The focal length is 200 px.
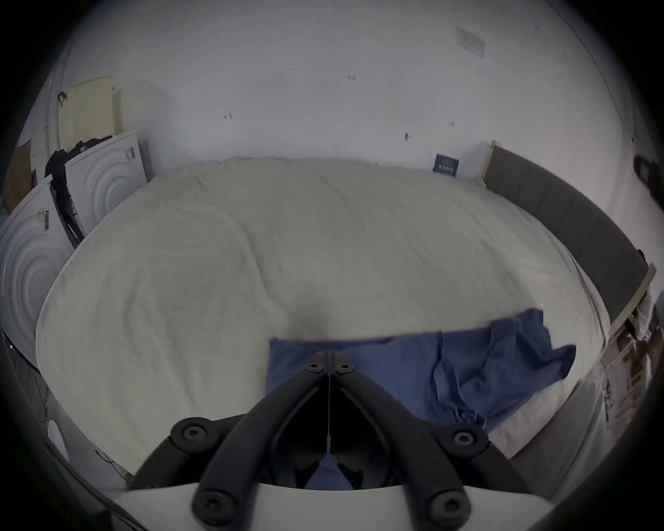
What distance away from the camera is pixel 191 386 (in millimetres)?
157

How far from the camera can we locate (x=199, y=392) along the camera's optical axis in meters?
0.15

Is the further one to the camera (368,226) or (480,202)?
(480,202)

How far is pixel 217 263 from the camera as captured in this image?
0.29 m

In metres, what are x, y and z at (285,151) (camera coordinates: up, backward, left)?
(0.615, -0.924, 0.249)

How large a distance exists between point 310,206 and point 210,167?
68.1 cm

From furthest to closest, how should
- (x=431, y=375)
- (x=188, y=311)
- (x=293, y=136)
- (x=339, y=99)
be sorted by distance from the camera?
(x=293, y=136) → (x=339, y=99) → (x=188, y=311) → (x=431, y=375)

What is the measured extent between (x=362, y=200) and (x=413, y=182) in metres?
0.36

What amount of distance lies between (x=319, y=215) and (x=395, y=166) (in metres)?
0.75

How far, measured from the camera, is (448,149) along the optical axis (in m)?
0.92

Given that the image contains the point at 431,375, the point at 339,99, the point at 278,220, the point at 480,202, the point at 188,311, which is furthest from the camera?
the point at 339,99

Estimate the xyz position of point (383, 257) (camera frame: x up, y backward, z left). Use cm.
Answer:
(1.7, -34.2, -9.0)

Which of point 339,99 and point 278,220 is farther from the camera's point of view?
point 339,99

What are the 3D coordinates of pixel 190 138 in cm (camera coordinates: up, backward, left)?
(73.9, -78.0, 82.1)

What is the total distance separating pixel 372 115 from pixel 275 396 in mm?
1141

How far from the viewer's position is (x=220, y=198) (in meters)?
0.47

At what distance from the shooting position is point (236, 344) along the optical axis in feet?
0.67

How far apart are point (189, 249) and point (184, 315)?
0.15 meters

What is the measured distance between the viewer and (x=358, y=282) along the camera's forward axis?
11.57 inches

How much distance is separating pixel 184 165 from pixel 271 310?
1.25 m

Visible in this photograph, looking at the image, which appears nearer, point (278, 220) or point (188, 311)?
point (188, 311)

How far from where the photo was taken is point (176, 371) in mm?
164

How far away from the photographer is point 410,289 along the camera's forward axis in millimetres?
292
